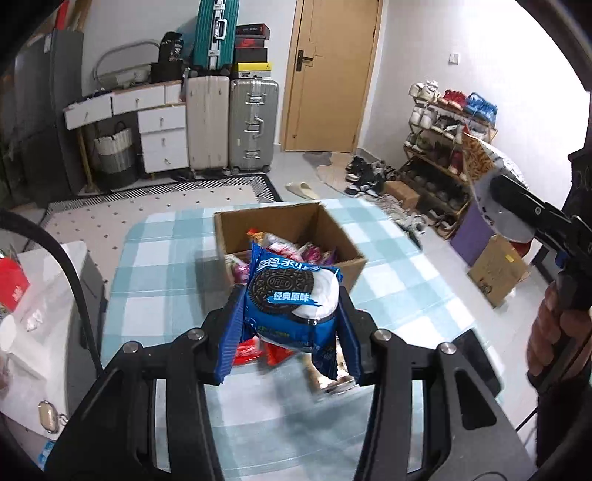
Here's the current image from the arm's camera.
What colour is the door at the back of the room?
The door is a light wooden brown.
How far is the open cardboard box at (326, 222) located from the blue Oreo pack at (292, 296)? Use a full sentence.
The open cardboard box at (326, 222) and the blue Oreo pack at (292, 296) sit about 0.34 m from each other.
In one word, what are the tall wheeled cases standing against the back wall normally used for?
Travel
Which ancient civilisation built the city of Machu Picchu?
Machu Picchu was built by the Inca civilisation.
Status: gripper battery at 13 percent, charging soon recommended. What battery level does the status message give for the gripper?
13 percent
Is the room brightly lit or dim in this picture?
The room is brightly lit.
